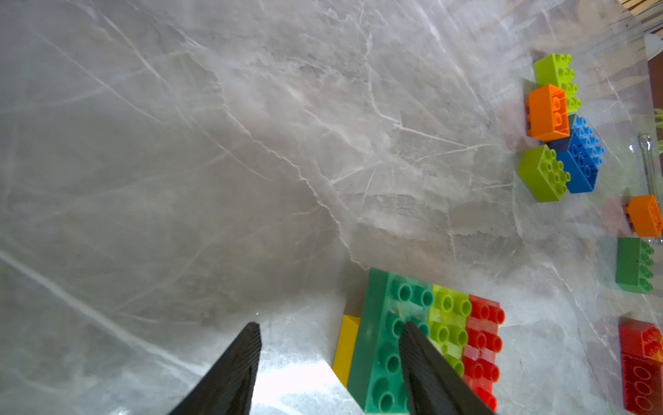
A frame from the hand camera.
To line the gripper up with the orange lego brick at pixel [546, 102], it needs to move 23 centimetres to the right.
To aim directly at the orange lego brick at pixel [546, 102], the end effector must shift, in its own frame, up.
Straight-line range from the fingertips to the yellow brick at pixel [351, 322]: 5 centimetres.
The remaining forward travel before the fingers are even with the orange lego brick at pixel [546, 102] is 20 centimetres.
